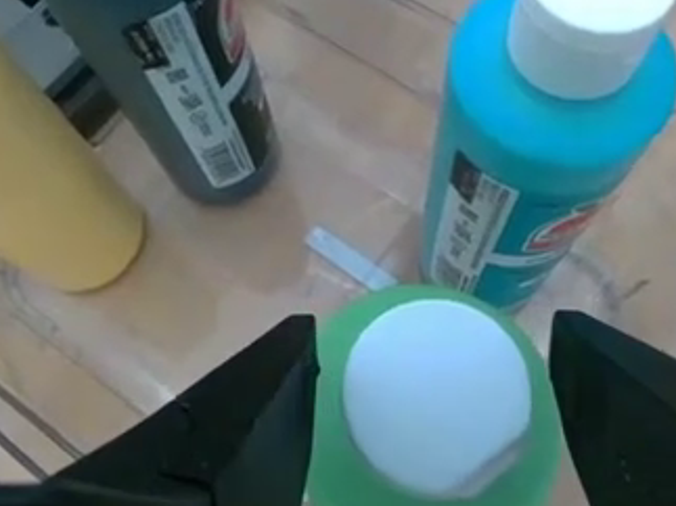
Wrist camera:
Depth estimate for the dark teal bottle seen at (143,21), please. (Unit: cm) Approx. 17.0cm.
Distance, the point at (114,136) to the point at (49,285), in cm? Approx. 7.1cm.
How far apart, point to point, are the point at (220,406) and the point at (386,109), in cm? Approx. 23.9cm.
